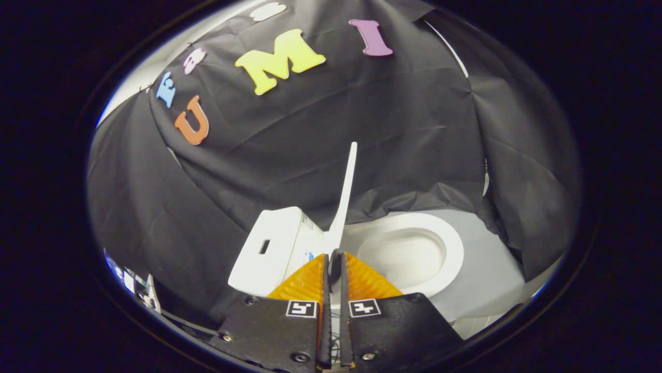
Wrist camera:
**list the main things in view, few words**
toilet, black cloth, colorful letters, gripper fingers, square markers

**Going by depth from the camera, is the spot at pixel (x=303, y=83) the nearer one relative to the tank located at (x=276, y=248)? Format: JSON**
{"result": false}

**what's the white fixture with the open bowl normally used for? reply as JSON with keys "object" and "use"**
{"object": "toilet", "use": "disposing of human waste by flushing it away"}

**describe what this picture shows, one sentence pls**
A fisheye view from a gripper with orange fingers in front of a white toilet with its seat raised, against a black cloth backdrop with colorful letters on it.

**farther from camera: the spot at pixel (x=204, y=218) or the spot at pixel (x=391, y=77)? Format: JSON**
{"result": "spot at pixel (x=204, y=218)"}

